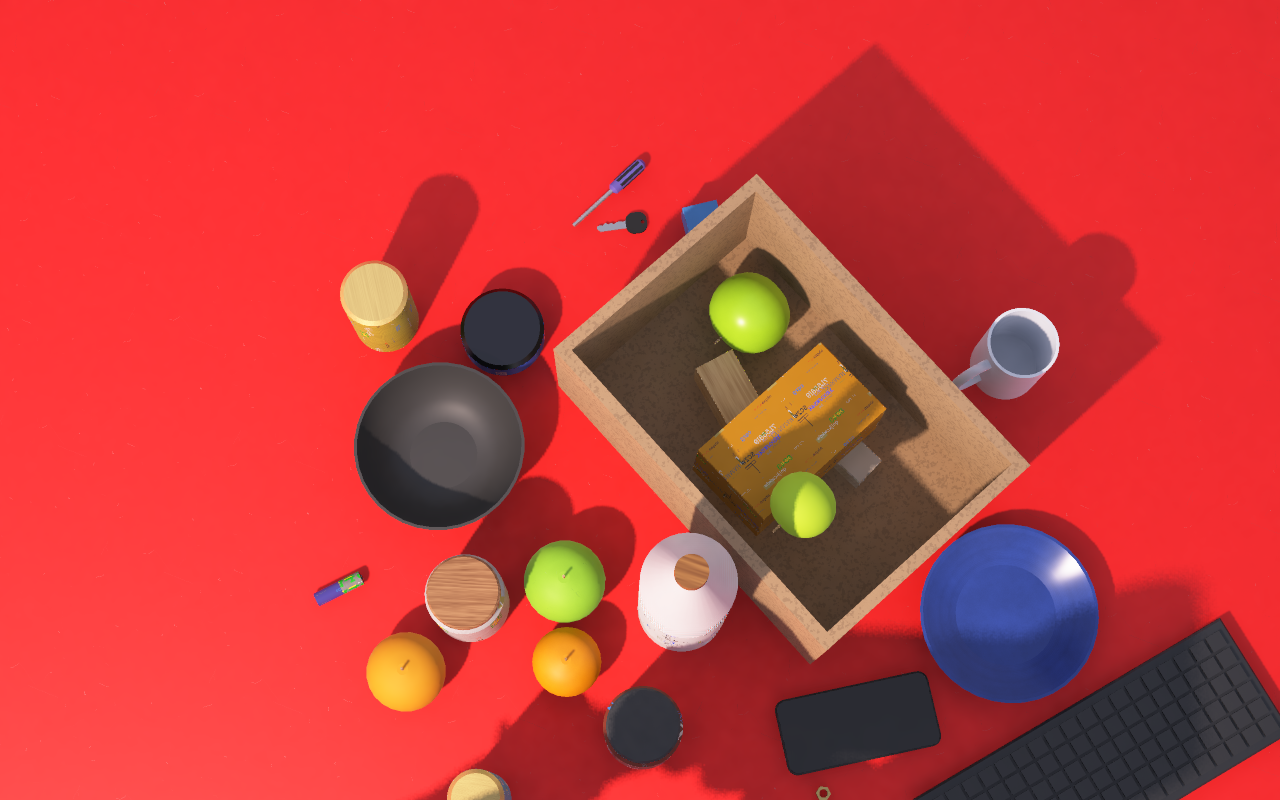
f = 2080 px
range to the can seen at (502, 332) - 7 feet
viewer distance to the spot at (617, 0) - 7 feet
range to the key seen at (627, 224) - 7 feet
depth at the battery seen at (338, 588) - 7 feet
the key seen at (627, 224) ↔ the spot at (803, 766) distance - 2 feet
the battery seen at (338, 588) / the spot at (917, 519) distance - 2 feet
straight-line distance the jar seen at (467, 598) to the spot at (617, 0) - 2 feet
